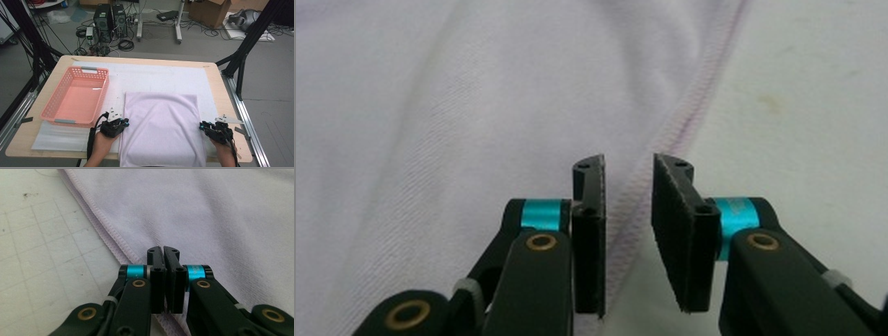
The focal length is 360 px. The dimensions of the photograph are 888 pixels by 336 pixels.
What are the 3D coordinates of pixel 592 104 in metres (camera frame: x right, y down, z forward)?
(0.000, -0.027, 0.152)

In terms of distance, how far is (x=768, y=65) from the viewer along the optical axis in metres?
0.151

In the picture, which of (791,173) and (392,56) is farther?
(392,56)

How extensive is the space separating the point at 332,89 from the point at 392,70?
0.105 ft

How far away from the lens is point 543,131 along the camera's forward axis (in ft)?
0.486

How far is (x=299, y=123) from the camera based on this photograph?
172 mm

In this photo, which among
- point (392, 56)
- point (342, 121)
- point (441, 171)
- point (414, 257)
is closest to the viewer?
point (414, 257)

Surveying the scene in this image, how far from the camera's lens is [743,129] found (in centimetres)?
13.5

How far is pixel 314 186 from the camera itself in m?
0.149

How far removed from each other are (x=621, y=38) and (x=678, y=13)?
0.105ft

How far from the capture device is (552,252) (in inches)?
2.55

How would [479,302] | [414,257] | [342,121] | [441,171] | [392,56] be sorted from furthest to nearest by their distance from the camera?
[392,56] → [342,121] → [441,171] → [414,257] → [479,302]

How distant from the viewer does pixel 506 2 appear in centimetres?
20.1

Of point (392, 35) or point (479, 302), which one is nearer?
point (479, 302)

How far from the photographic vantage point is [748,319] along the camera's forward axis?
2.47 inches

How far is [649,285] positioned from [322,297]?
0.113 m

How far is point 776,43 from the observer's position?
157 millimetres

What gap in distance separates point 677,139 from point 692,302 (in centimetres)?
7.4

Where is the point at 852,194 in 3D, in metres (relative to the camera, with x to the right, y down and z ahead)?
(0.087, 0.009, 0.116)

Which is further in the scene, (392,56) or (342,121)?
(392,56)

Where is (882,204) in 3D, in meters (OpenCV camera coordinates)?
(0.094, 0.012, 0.114)

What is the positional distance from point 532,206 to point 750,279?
0.154 feet

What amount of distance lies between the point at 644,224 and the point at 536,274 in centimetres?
4.9
